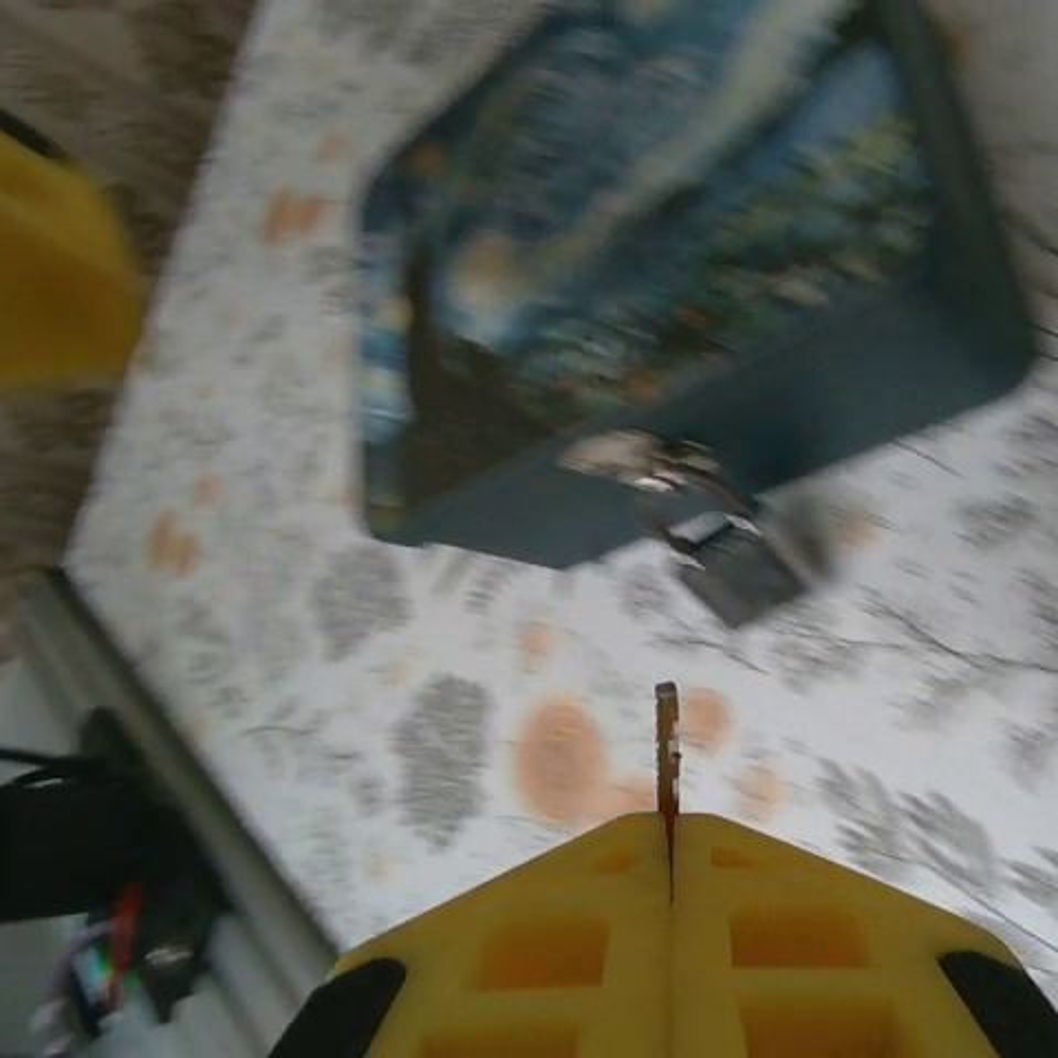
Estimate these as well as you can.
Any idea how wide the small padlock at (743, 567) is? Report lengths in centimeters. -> 2.6
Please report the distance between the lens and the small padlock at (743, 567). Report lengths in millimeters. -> 218
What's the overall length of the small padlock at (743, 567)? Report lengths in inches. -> 1.9
